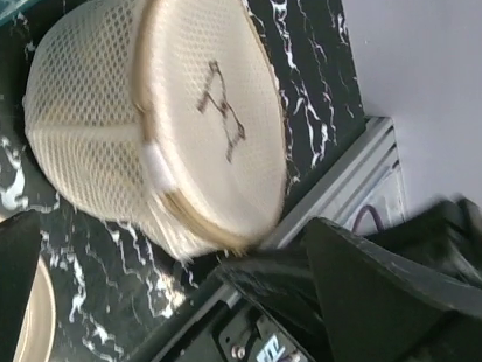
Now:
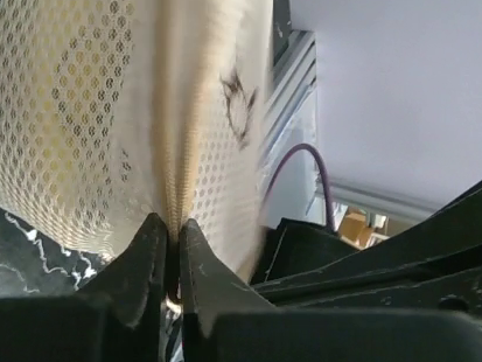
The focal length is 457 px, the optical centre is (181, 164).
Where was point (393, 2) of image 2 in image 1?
[461, 85]
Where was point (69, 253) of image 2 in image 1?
[144, 263]
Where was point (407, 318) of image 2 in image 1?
on the gripper
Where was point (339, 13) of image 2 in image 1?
[411, 98]
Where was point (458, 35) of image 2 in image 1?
out of view
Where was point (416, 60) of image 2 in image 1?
out of view
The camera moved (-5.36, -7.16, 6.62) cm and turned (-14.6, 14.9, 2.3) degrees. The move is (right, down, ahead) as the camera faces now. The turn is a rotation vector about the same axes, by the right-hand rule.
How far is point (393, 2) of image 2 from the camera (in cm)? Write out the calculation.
Same point in image 1: (461, 85)
Lens distortion: small
With the camera's turn undone = (461, 85) rotated by (14.6, -14.9, -2.3) degrees = (326, -35)
Disparity in x = 326 − 393 = -67 px
Pixels from centre = 326 − 181 = 145 px
Depth = (focal length × move right − pixels from centre × move ahead) / disparity = (457 × (-5.36) − 145 × 6.62) / (-67) = (-2449.52 − 959.9) / (-67) = -3409.42 / (-67) = 50.9 cm
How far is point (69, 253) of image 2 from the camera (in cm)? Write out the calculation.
Same point in image 1: (144, 263)
Lens distortion: small
With the camera's turn undone = (144, 263) rotated by (14.6, -14.9, -2.3) degrees = (23, 150)
Disparity in y = 150 − 253 = -103 px
Pixels from centre = 150 − 164 = -14 px
Depth = (focal length × move down − pixels from centre × move ahead) / disparity = (457 × (-7.16) − (-14) × 6.62) / (-103) = (-3272.12 − (-92.68)) / (-103) = -3179.44 / (-103) = 30.9 cm
